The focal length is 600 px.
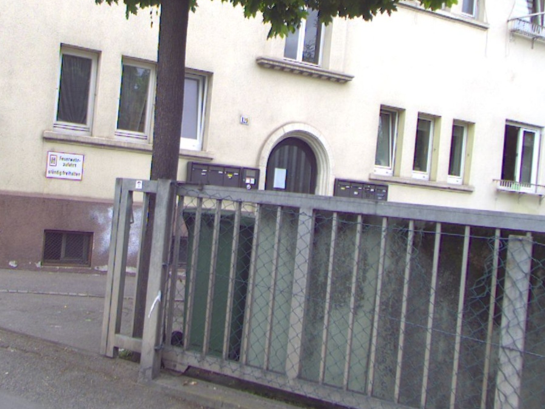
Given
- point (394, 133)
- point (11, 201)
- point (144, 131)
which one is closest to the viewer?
point (11, 201)

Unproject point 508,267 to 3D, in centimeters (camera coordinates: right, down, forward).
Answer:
(118, 30, 321)

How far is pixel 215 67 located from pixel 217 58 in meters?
0.13

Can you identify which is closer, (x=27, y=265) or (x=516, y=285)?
(x=516, y=285)

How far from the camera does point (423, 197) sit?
11.1 m

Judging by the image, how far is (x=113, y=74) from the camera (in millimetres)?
7995

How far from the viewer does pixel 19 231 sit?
737 centimetres

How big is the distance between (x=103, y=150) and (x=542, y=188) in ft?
29.4

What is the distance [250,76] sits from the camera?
29.9 ft

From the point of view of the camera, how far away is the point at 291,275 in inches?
145

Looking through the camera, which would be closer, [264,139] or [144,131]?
[144,131]

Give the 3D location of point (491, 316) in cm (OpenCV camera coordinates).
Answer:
(109, 54, 318)

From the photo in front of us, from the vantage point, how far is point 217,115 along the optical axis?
29.1 ft

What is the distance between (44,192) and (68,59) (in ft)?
5.87

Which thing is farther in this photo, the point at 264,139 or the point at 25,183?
the point at 264,139

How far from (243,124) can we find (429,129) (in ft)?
13.2

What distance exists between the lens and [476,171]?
11.8m

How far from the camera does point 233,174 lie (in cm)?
887

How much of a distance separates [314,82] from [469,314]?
6.95 m

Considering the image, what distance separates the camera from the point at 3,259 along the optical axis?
7.28m

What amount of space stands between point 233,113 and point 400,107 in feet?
10.8

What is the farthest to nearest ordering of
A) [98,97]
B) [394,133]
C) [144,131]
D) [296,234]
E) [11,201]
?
1. [394,133]
2. [144,131]
3. [98,97]
4. [11,201]
5. [296,234]

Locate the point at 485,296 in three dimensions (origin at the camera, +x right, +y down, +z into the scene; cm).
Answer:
(107, 45, 322)
